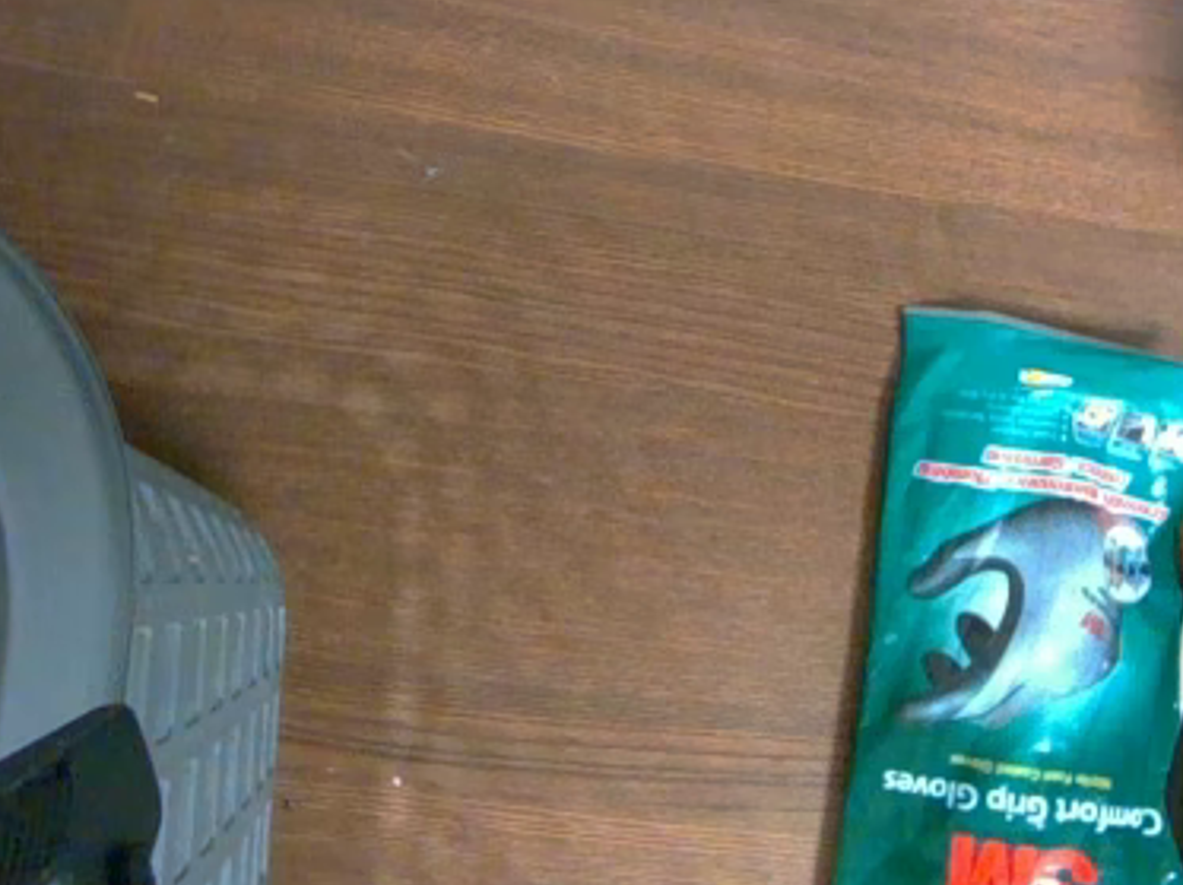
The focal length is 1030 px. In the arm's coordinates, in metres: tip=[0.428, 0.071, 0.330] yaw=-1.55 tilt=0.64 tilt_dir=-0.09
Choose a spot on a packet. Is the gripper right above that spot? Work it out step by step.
Packet: pixel (1006, 864)
Where the gripper would land: (597, 622)
Error right in the image ≈ 0.163 m
Error up in the image ≈ -0.091 m
Image right, in the arm's axes = (cos(yaw), sin(yaw)) = (cos(-1.55), sin(-1.55)) = (0.021, -1.000)
Image up, in the arm's axes = (-sin(yaw), cos(yaw)) = (1.000, 0.021)
Move = error right × image right + error up × image up = 0.163 × (0.021, -1.000) + (-0.091) × (1.000, 0.021) = (-0.088, -0.165) m
New position = tip + move = (0.428, 0.071) + (-0.088, -0.165) = (0.340, -0.094) m
Distance to move = √((-0.088)² + (-0.165)²) = 0.187 m
Lined up (within 0.02 m)? 0.187 ≥ 0.02, so no
